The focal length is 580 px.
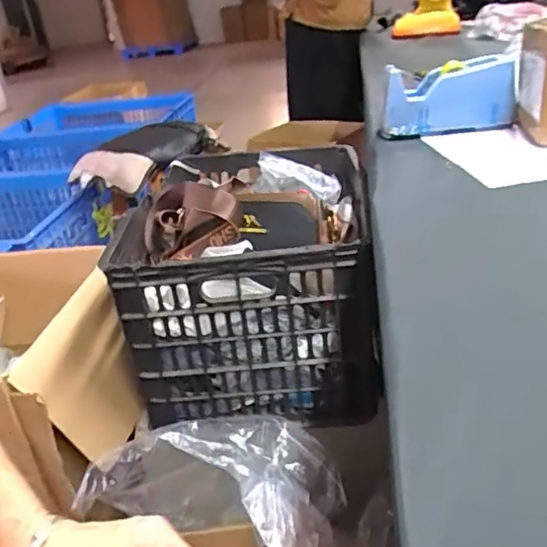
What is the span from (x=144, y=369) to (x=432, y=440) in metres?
0.377

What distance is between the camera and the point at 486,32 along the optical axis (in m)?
1.724

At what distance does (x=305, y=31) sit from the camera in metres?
1.871

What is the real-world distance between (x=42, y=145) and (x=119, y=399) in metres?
1.832

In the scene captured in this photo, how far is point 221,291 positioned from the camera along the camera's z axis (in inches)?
28.67

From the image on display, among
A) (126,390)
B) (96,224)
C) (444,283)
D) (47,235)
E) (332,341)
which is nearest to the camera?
(444,283)

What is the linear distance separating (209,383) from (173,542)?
437mm

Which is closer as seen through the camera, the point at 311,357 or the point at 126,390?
the point at 311,357

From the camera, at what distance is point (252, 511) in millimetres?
735

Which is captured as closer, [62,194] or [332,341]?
[332,341]

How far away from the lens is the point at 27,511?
1.148 ft

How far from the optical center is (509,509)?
0.634 meters

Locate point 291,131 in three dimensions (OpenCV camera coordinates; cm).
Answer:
(7.1, -55.1, 224.9)

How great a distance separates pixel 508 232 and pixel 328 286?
220 millimetres

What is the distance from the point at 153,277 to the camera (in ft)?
2.292

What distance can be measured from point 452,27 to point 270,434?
4.954 feet

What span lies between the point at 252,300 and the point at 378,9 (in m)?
1.737

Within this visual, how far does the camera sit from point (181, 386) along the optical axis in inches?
31.41

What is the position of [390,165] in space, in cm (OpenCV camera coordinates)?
(16.4, -15.1, 81.2)

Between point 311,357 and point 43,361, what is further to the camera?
point 43,361

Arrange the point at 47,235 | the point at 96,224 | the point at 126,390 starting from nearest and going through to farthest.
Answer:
the point at 126,390 → the point at 47,235 → the point at 96,224

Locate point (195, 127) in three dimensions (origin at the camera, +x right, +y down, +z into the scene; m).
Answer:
(-0.217, -0.406, 1.609)

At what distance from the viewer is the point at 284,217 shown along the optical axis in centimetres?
81.3
